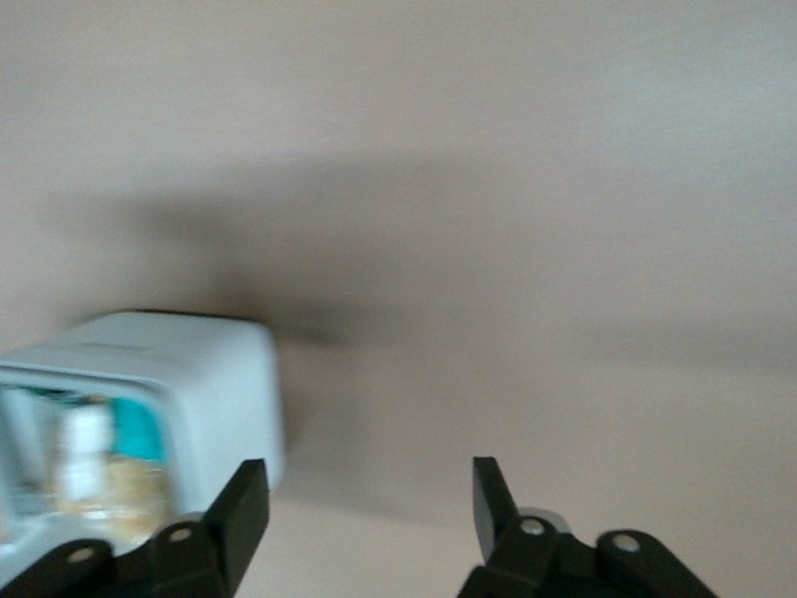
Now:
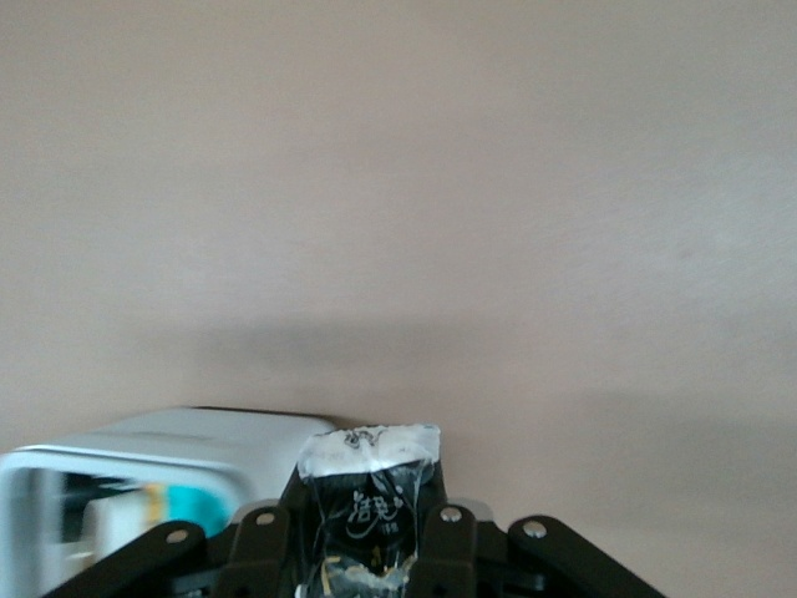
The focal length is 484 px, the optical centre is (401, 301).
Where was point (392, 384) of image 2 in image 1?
[319, 294]
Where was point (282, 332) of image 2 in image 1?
[214, 243]
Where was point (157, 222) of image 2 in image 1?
[76, 126]
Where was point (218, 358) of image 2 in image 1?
[157, 266]
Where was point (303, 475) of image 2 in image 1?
on the gripper
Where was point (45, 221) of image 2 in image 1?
out of view
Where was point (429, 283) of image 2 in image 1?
[350, 201]
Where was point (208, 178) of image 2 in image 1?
[122, 80]
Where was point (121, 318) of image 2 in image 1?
[57, 225]
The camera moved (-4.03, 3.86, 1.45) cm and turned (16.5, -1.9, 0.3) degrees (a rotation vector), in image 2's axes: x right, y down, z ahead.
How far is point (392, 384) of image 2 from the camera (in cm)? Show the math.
In image 1: (319, 294)
Lens distortion: small
Without the rotation = (319, 294) rotated by (-16.5, 1.9, -0.3) degrees = (333, 437)
Shift in x = 333 − 392 = -59 px
Pixels from centre = 333 − 401 = -68 px
Depth = (focal length × move right − pixels from centre × move ahead) / shift = (484 × (-4.03) − (-68) × 1.45) / (-59) = (-1950.52 − (-98.6)) / (-59) = -1851.92 / (-59) = 31.4 cm
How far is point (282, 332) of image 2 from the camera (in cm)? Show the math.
In image 1: (214, 243)
Lens distortion: small
Without the rotation = (214, 243) rotated by (-16.5, 1.9, -0.3) degrees = (231, 384)
Shift in y = 384 − 332 = 52 px
Pixels from centre = 384 − 301 = 83 px
Depth = (focal length × move down − pixels from centre × move ahead) / shift = (484 × 3.86 − 83 × 1.45) / 52 = (1868.24 − 120.35) / 52 = 1747.89 / 52 = 33.6 cm
